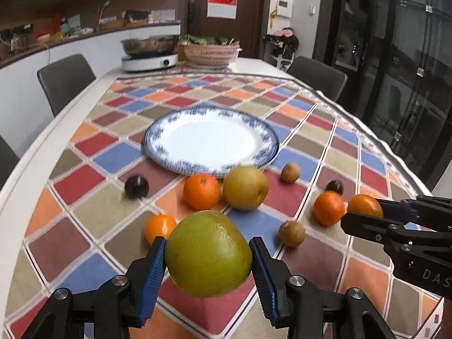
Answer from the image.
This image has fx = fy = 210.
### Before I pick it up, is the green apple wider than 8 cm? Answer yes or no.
no

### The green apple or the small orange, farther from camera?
the small orange

